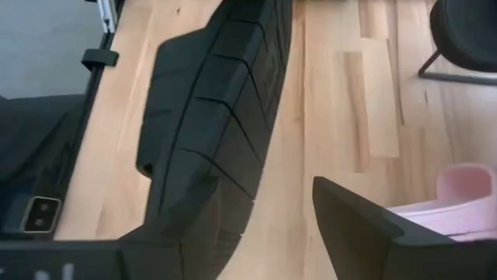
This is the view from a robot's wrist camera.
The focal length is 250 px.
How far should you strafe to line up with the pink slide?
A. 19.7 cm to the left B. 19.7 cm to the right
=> B. 19.7 cm to the right
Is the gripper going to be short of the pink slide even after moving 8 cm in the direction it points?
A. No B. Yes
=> B. Yes
